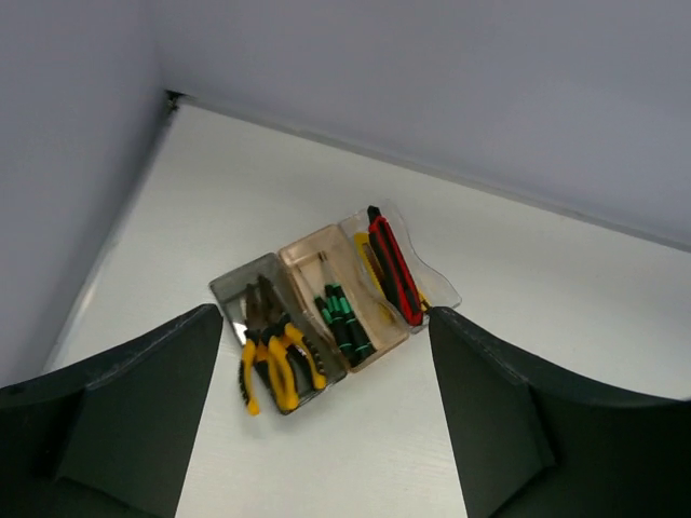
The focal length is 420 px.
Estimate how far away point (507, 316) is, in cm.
57.5
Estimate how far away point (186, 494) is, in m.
0.424
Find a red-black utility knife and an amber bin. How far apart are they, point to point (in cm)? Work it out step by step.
Red-black utility knife: at (393, 266), depth ≈ 51.1 cm
Amber bin: at (310, 251), depth ≈ 49.7 cm
Difference across the image ≈ 10.1 cm
Depth difference = 51.1 − 49.7 = 1.4 cm
Distance = √(difference across the image² + depth difference²) = √(10.1² + 1.4²) = 10.2 cm
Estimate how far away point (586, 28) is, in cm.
41.4
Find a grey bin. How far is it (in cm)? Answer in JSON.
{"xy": [231, 288], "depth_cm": 48.5}
